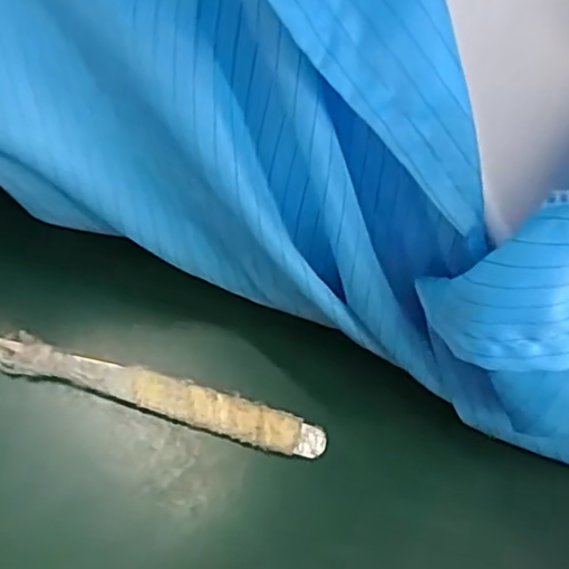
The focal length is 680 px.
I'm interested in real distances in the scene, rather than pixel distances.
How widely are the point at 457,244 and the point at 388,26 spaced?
57 mm

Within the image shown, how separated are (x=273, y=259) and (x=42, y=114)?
0.275ft

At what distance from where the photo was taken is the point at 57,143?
225mm

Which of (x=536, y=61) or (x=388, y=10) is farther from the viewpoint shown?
(x=536, y=61)

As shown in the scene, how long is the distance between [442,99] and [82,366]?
15.9cm

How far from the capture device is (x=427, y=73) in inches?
5.96

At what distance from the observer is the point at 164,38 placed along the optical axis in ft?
0.629

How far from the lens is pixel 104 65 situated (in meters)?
0.207

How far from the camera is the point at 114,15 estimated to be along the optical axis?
195 millimetres

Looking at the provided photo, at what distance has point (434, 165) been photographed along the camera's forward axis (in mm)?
158

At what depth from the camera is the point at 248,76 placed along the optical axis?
181 millimetres

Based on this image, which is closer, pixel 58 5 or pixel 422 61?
pixel 422 61

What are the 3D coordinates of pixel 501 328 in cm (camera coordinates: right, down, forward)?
(4.9, 1.0, 14.8)

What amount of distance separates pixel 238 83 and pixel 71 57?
2.29 inches

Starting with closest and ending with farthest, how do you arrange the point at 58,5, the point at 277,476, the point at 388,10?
the point at 388,10, the point at 58,5, the point at 277,476

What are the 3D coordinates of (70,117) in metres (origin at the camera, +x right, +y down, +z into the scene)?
(-0.065, -0.051, 0.220)

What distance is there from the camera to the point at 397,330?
199mm

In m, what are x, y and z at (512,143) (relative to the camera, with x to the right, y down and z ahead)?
(0.060, -0.037, 0.174)

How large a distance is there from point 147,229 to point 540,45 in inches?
5.42

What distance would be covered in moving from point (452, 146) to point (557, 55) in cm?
4.0

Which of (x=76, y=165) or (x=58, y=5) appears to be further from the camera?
(x=76, y=165)

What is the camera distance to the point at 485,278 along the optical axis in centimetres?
14.2

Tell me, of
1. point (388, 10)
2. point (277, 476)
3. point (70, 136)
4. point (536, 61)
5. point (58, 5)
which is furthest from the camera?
point (277, 476)
